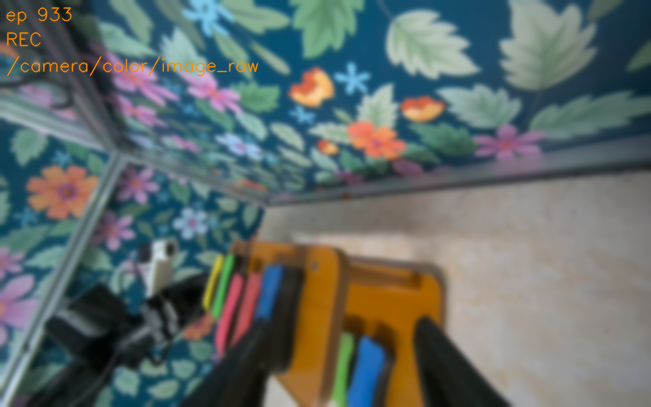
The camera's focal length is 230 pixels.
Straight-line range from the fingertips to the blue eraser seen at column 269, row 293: 10.1cm.
